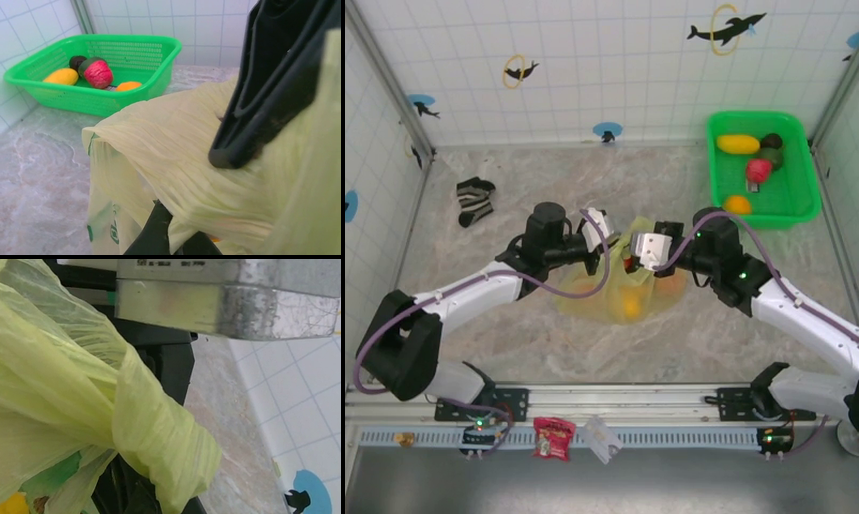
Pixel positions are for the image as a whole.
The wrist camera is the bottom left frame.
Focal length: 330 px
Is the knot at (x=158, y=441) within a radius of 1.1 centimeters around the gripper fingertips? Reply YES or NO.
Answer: NO.
